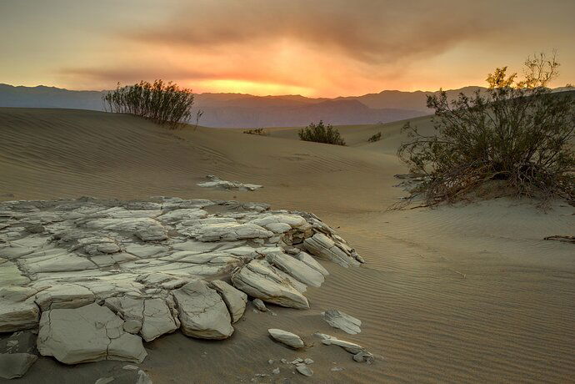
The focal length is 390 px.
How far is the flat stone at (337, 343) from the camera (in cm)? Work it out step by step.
Edge pixels: (315, 334), (365, 350)
Actual span ≈ 41.3 cm
Span in pixels = √((365 − 315)² + (350 − 334)²) = 52 px
Distance from the camera = focal length × actual span ÷ span in pixels = 390 × 41.3 ÷ 52 = 309.7 cm
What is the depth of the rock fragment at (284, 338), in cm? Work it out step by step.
Edge pixels: (267, 330), (305, 345)
Actual span ≈ 30.9 cm
Span in pixels = √((305 − 267)² + (345 − 330)²) = 41 px
Distance from the camera = focal length × actual span ÷ span in pixels = 390 × 30.9 ÷ 41 = 293.9 cm
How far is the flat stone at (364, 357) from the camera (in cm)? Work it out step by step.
Edge pixels: (352, 356), (373, 358)
Actual span ≈ 16.0 cm
Span in pixels = √((373 − 352)² + (358 − 356)²) = 21 px
Distance from the camera = focal length × actual span ÷ span in pixels = 390 × 16.0 ÷ 21 = 297.1 cm
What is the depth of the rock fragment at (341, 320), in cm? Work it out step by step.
Edge pixels: (321, 312), (361, 330)
Actual span ≈ 39.3 cm
Span in pixels = √((361 − 321)² + (330 − 312)²) = 44 px
Distance from the camera = focal length × actual span ÷ span in pixels = 390 × 39.3 ÷ 44 = 348.3 cm
